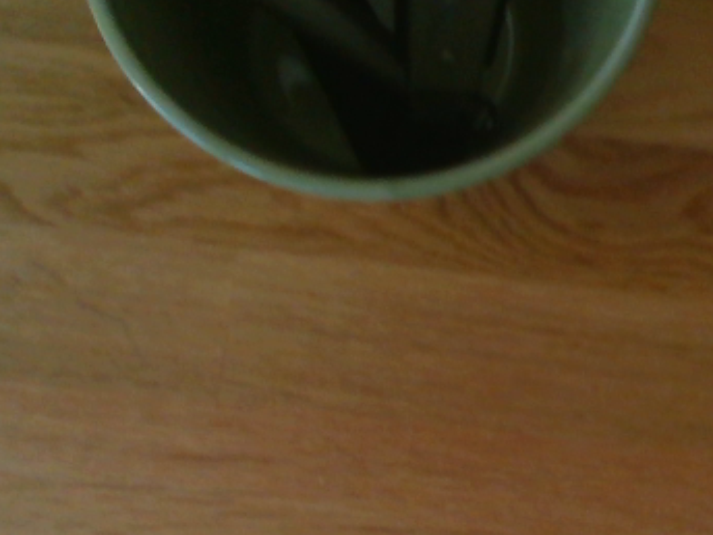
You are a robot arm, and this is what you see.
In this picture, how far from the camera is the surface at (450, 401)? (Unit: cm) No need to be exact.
The depth is 41 centimeters.
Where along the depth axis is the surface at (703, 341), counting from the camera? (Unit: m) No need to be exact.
The depth is 0.40 meters.
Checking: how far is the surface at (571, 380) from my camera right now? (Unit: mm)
The camera is 405 millimeters from the surface at (571, 380).
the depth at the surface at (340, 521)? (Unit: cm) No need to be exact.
41 centimeters.
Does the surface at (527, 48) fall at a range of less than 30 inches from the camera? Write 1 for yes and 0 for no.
1
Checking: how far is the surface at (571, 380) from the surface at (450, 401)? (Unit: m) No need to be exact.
Around 0.04 meters.
